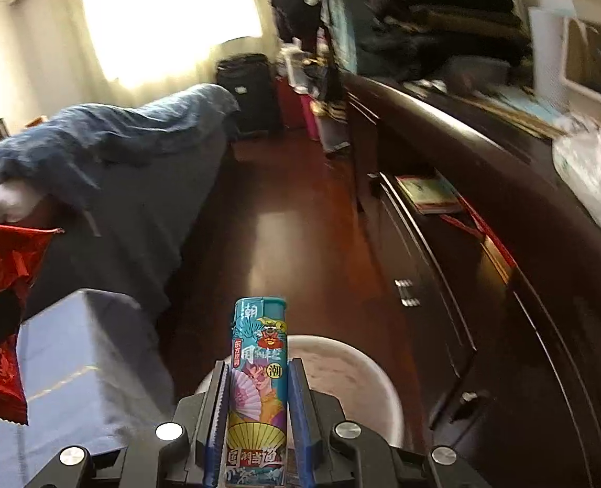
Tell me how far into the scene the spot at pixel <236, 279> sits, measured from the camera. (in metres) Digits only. 1.149
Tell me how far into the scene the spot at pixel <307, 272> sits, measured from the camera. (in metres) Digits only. 1.142
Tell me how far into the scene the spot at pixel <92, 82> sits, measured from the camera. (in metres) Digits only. 2.410
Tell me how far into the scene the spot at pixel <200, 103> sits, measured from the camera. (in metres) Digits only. 1.401
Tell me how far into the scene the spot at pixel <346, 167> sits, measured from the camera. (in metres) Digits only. 1.879
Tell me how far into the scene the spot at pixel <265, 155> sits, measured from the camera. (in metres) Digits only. 2.229
